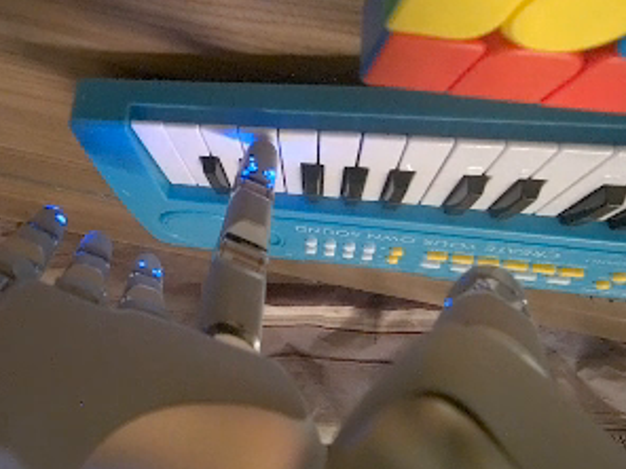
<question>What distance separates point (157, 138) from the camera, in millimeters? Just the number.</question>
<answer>196</answer>
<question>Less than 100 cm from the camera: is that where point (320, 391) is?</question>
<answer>yes</answer>
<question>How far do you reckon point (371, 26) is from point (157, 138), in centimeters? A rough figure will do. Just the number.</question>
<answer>13</answer>
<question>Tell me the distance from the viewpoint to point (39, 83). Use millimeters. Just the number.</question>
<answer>219</answer>
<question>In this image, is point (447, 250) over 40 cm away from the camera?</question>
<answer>no</answer>
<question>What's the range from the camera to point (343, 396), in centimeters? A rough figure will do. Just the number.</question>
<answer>77</answer>
